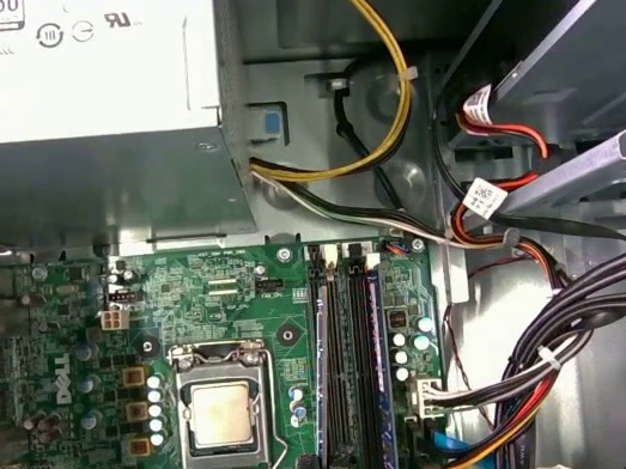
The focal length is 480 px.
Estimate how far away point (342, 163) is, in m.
0.272
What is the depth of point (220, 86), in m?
0.121
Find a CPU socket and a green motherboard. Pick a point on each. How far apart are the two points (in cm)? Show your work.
CPU socket: at (223, 377), depth ≈ 24.7 cm
Green motherboard: at (127, 377), depth ≈ 24.5 cm
Difference across the image ≈ 4.9 cm
Depth difference = 24.7 − 24.5 = 0.2 cm
Straight-line distance = √(difference across the image² + depth difference²) = √(4.9² + 0.2²) = 4.9 cm
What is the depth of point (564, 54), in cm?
17.1
